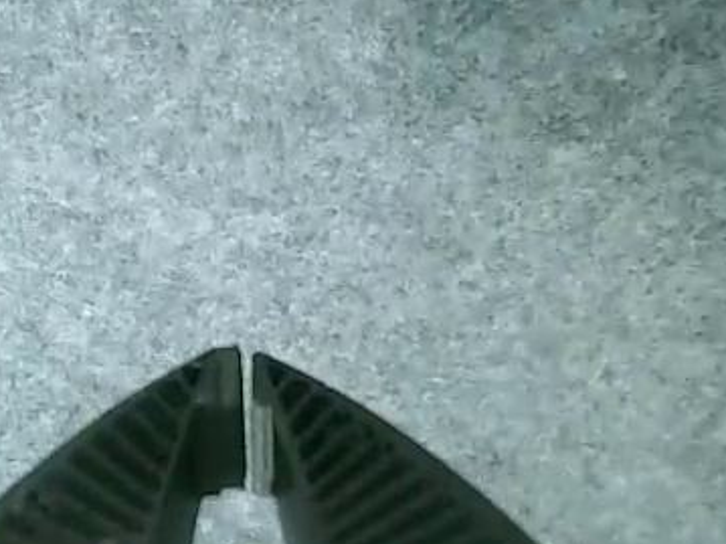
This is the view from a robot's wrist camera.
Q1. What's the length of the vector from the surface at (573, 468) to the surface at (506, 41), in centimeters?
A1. approx. 10 centimeters

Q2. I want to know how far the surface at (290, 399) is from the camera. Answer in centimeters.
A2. approx. 12 centimeters

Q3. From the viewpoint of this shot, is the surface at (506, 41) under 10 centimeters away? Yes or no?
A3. no

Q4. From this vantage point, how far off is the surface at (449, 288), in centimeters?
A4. approx. 21 centimeters

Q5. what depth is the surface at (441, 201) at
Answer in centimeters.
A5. approx. 20 centimeters

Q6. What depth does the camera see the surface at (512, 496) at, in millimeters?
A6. approx. 231 millimeters

